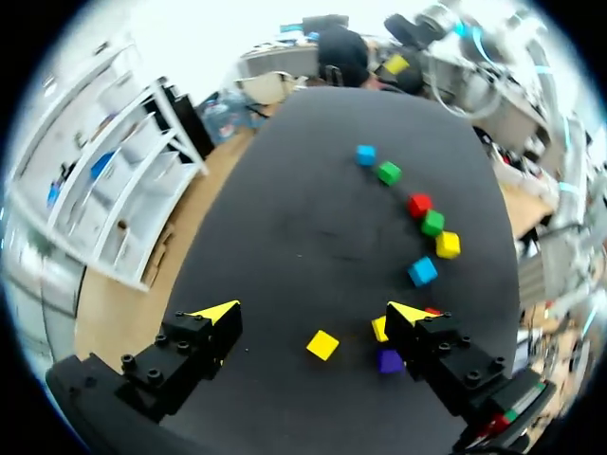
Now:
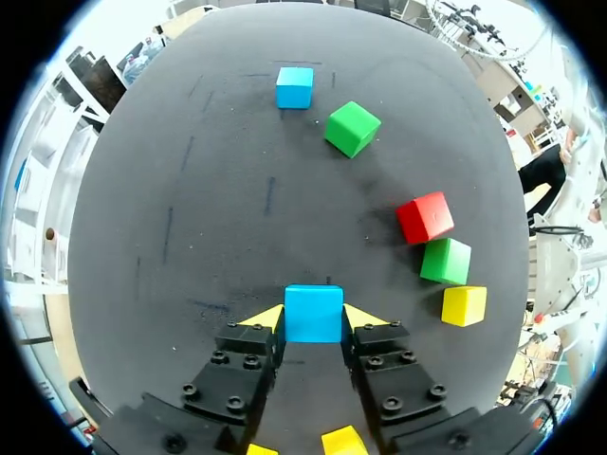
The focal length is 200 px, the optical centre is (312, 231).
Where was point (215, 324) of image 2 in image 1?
[327, 242]
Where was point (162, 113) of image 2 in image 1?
[294, 156]
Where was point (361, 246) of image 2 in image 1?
[392, 217]
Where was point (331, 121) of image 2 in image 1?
[379, 169]
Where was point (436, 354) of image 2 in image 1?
[438, 277]
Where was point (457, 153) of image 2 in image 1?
[445, 182]
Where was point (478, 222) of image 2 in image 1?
[458, 214]
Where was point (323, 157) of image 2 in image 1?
[376, 185]
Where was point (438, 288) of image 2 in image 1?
[431, 237]
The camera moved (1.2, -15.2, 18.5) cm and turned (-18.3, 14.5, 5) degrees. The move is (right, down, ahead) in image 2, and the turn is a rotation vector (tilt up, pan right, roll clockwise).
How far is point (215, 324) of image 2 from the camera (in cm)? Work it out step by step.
Same point in image 1: (327, 242)
Lens distortion: too large to triangulate
Depth by eye: about 12.5 cm
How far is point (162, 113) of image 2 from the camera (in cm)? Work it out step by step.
Same point in image 1: (294, 156)
Lens distortion: too large to triangulate
Depth by eye: about 15.1 cm
